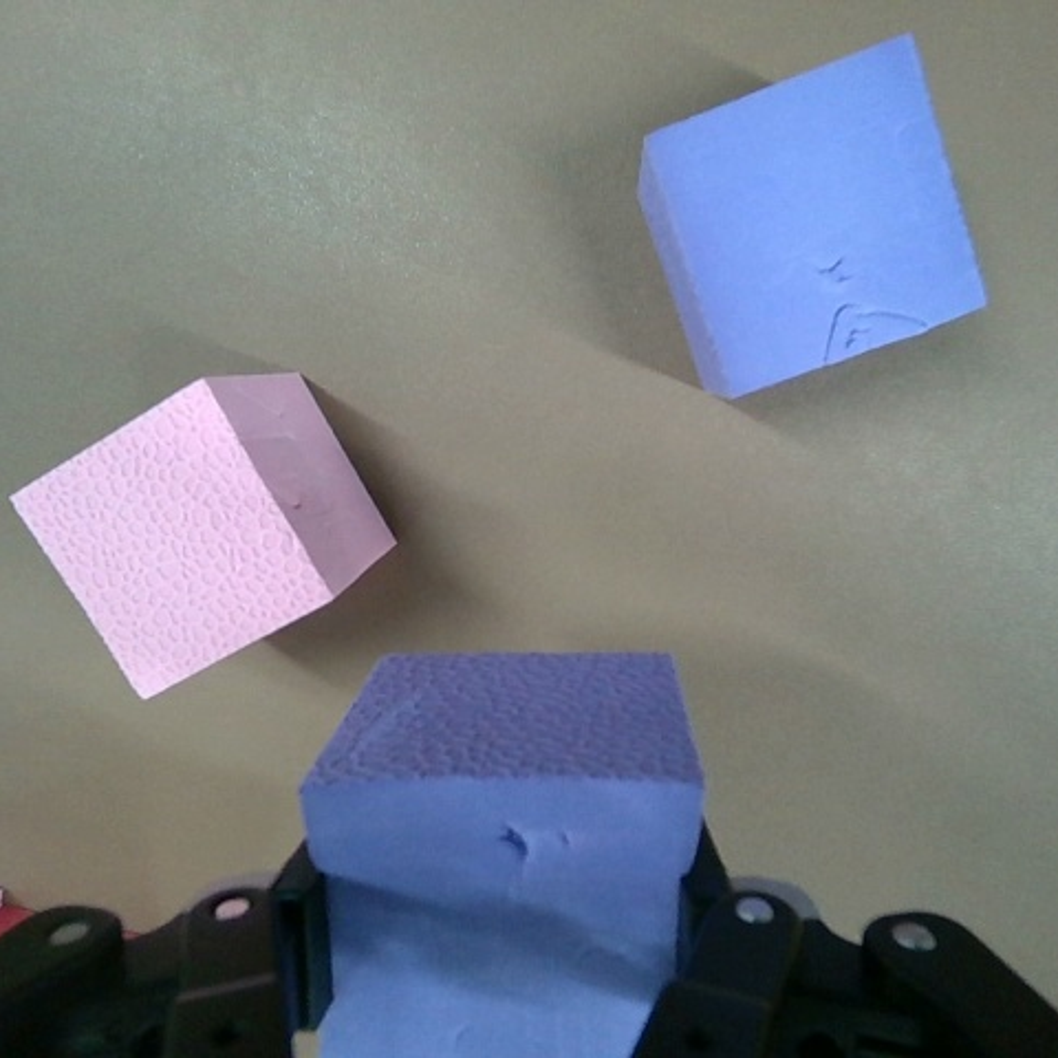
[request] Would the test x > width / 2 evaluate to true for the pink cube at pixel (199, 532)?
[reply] no
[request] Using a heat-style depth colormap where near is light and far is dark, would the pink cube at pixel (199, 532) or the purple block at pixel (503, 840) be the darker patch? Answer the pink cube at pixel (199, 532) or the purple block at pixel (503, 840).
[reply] the pink cube
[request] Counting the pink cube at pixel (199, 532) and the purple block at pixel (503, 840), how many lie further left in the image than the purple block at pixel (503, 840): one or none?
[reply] one
